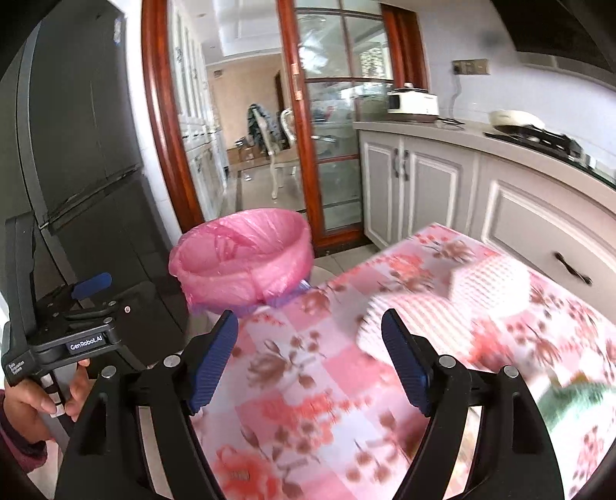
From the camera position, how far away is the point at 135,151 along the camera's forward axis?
822 millimetres

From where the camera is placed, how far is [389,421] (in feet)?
0.58

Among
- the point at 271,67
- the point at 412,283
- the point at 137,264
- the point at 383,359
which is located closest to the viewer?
the point at 383,359

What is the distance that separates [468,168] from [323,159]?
0.93 meters

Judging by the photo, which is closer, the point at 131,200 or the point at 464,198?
the point at 464,198

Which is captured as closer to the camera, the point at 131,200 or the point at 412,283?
the point at 412,283

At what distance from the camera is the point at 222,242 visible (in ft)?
1.57

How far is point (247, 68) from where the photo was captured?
158.25 inches

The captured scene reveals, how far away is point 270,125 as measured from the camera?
228.3cm

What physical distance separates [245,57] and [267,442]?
5486mm

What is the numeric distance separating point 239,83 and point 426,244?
573.1 cm

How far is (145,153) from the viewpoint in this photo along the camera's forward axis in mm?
897

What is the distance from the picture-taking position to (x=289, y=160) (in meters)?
2.42

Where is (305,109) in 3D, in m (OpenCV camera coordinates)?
(-0.027, -0.775, 1.110)

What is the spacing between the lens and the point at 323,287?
1.192 ft

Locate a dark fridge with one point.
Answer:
(77, 146)

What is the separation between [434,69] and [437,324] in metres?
1.56

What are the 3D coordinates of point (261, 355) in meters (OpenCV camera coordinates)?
(-0.061, 0.126, 0.271)
